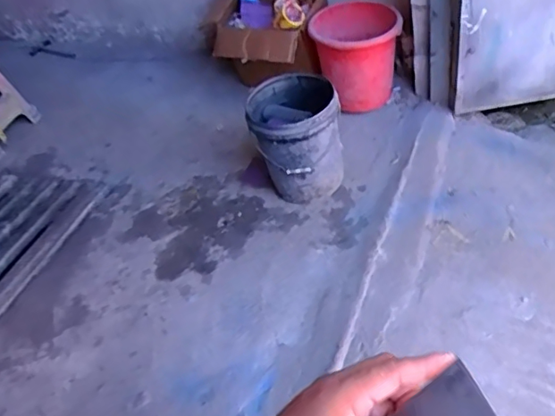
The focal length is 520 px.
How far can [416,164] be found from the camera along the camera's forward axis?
6.561ft

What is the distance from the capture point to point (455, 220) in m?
1.794

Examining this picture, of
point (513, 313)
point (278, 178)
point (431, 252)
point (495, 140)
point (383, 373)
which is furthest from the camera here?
point (495, 140)

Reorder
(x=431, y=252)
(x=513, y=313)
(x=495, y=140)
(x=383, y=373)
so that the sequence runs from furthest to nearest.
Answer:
(x=495, y=140) > (x=431, y=252) > (x=513, y=313) > (x=383, y=373)

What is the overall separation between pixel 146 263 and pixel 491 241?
1.227 m

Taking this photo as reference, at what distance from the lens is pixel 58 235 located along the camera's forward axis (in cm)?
217.9

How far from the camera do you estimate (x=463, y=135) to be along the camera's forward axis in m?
2.104

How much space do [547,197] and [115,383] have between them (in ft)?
5.382

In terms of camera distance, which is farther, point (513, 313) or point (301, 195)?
point (301, 195)

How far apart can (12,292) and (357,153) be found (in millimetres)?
1374

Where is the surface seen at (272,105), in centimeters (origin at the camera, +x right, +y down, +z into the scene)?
(-1.2, -36.9, 193.5)

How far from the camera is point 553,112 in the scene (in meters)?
2.332

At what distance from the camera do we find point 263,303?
5.537ft

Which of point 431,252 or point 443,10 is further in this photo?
point 443,10

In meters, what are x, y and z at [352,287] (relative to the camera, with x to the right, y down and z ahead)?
(0.248, 0.263, 1.670)

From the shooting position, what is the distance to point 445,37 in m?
2.008

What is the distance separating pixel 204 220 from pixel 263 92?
0.530m

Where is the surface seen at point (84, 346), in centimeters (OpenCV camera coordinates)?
(-61.9, 45.6, 176.0)

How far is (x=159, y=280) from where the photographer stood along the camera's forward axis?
6.187ft

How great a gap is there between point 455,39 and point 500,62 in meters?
0.209

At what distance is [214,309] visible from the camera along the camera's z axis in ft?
5.645

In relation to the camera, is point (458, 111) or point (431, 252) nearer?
point (431, 252)

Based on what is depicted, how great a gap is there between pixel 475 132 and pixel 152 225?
4.513 ft
